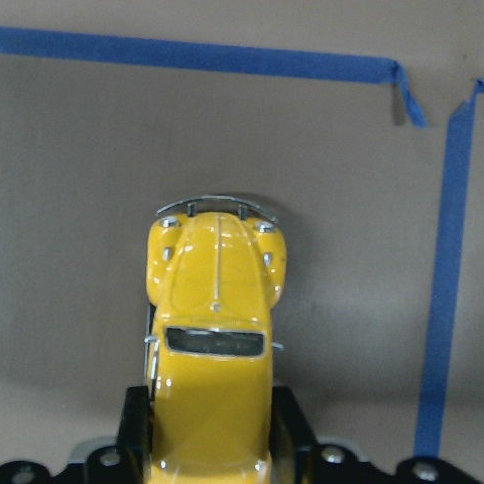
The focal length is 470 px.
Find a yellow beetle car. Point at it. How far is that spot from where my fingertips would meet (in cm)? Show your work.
Where the fingertips would meet: at (213, 411), depth ≈ 16.0 cm
Yellow beetle car: at (214, 344), depth ≈ 14.0 cm
Ahead = object depth - fingertip depth = 14.0 - 16.0 = -2.0 cm
Right of the fingertips ≈ -0.1 cm
Down from the fingertips ≈ -2.8 cm
Total distance = √(ahead² + right² + down²) = √((-2.0)² + (-0.1)² + (-2.8)²) = 3.4 cm
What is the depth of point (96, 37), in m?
0.179
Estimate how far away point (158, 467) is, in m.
0.135
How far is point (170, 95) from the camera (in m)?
0.180
